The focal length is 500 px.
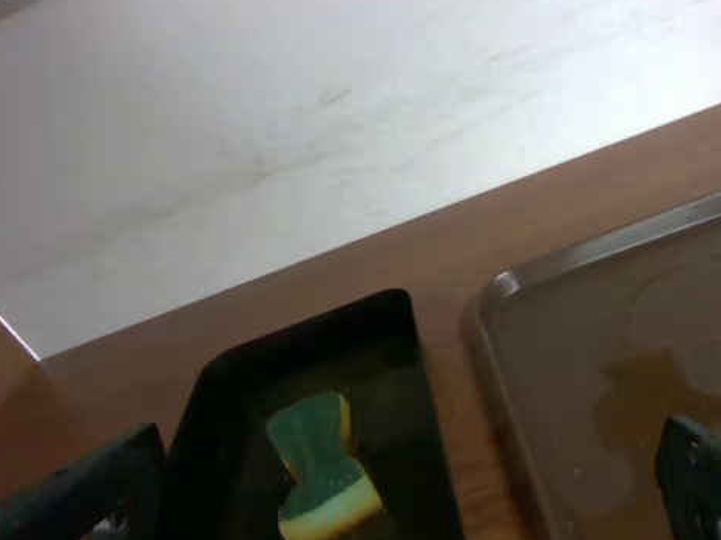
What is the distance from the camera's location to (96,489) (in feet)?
0.268

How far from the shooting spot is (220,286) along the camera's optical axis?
2.176ft

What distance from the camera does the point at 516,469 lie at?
0.268 metres

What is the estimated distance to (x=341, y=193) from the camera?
60.4cm

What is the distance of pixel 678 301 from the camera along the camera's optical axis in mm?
319

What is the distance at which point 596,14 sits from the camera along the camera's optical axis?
0.508m

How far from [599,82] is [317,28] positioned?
1.039 feet

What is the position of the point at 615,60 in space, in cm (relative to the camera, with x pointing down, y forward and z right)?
(-23.4, 52.8, 28.4)

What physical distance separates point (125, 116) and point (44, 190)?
136mm

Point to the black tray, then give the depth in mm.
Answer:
(230, 398), 431 mm

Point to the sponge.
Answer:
(318, 472)

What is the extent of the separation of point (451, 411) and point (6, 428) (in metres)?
0.519

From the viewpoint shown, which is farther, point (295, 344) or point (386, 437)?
point (295, 344)

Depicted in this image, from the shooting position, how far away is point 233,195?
0.607m

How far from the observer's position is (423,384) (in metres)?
0.359

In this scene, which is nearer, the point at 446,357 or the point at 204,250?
the point at 446,357

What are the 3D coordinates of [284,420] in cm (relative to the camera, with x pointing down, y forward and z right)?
(10.0, 34.1, -4.9)

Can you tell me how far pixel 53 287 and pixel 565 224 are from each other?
61.6 cm

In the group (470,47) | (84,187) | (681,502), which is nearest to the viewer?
(681,502)
